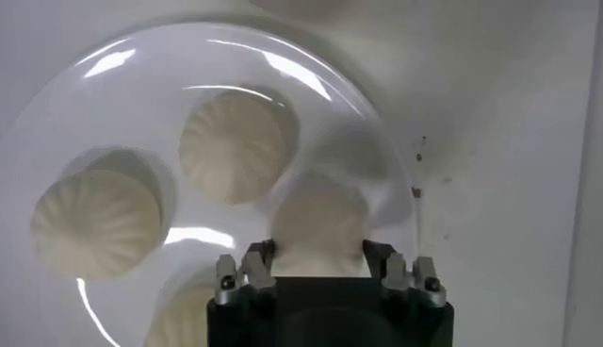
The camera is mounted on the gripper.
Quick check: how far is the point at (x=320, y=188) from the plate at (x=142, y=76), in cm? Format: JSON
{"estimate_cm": 15.8}
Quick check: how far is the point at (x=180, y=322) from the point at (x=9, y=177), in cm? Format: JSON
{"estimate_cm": 16.1}
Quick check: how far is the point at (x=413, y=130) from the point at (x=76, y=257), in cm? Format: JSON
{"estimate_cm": 26.5}
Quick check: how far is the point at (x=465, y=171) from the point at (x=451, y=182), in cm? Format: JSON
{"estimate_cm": 1.6}
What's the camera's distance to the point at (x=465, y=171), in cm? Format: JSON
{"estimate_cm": 26.6}
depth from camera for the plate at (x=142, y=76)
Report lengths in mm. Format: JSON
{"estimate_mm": 232}
